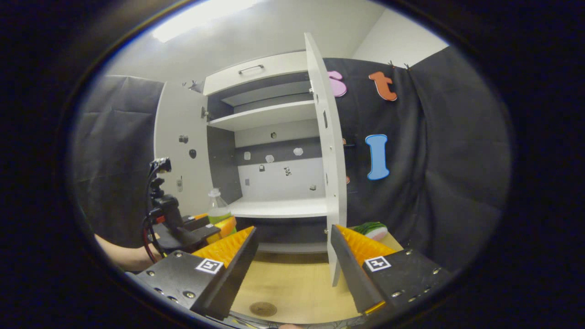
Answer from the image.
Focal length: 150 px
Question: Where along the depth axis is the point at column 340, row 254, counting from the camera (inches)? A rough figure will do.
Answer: 4in.

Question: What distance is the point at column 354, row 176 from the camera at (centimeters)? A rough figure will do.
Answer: 85cm.

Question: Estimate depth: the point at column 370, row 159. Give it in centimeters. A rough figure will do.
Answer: 82cm.

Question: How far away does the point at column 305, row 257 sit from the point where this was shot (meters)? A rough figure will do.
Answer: 0.69m.

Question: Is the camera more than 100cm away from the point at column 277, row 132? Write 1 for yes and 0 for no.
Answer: 0

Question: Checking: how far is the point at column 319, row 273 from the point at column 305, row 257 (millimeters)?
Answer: 165mm.

